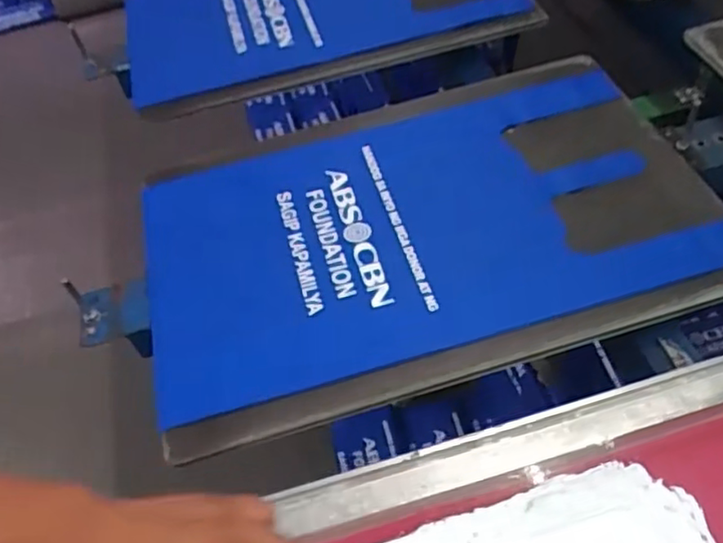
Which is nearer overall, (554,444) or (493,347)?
(554,444)

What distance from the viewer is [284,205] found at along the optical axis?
752mm

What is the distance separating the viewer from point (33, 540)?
332mm

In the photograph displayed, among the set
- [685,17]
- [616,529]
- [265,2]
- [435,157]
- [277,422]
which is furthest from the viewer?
[265,2]

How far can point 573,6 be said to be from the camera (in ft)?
3.482

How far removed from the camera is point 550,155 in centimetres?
76.1

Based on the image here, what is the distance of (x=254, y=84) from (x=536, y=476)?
0.640 m

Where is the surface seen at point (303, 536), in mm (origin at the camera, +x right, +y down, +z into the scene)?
(-45, 204, 498)

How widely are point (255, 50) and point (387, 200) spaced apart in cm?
42.5

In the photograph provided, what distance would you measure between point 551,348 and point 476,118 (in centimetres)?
32.3

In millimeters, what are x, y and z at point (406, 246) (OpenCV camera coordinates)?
(48, -27, 698)

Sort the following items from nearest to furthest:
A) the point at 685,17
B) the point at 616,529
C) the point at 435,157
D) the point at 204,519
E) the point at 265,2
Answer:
the point at 204,519
the point at 616,529
the point at 435,157
the point at 685,17
the point at 265,2

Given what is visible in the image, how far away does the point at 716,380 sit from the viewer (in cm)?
52.2

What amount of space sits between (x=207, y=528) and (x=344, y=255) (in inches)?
14.98

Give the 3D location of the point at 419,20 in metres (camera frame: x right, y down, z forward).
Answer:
(0.091, -0.393, 1.029)

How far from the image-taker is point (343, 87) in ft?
6.382

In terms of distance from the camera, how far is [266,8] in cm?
104.9

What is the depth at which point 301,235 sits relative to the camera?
71.8 cm

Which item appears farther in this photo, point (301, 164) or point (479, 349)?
point (301, 164)

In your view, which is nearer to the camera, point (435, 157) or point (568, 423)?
point (568, 423)

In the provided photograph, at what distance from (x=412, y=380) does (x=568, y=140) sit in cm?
36.6

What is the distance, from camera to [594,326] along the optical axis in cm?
60.5
